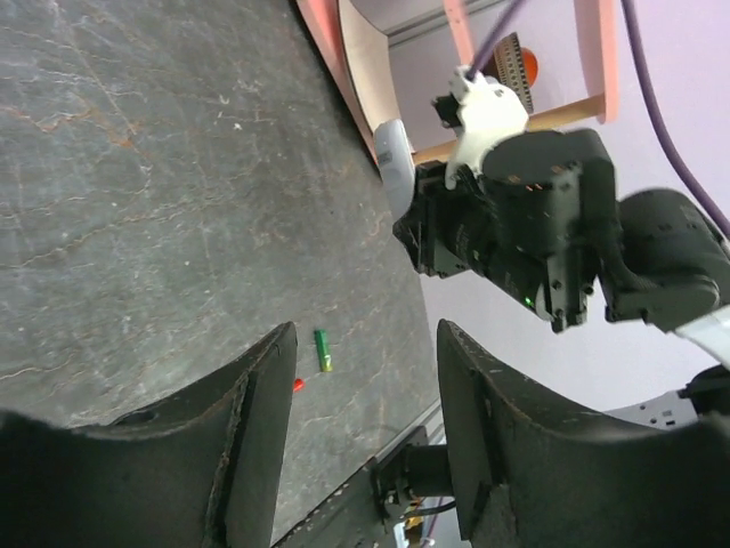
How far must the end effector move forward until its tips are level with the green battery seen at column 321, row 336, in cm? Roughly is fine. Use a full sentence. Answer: The along-axis distance from the fingertips to the green battery seen at column 321, row 336 works out to 17 cm.
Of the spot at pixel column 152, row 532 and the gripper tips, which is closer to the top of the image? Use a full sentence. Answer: The gripper tips are nearer the top of the image than the spot at pixel column 152, row 532.
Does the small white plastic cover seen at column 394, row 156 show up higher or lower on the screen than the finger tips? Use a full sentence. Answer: The small white plastic cover seen at column 394, row 156 is higher in the picture.
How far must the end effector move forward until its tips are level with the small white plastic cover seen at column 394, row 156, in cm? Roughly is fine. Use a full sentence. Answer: The along-axis distance from the fingertips to the small white plastic cover seen at column 394, row 156 works out to 29 cm.
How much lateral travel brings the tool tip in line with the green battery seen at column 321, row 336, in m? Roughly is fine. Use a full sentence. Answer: To be in line with the green battery seen at column 321, row 336, the fingertips should slide 0.05 m to the left.
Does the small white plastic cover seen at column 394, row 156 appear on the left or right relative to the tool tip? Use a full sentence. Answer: With the gripper as reference, the small white plastic cover seen at column 394, row 156 sits to the right.
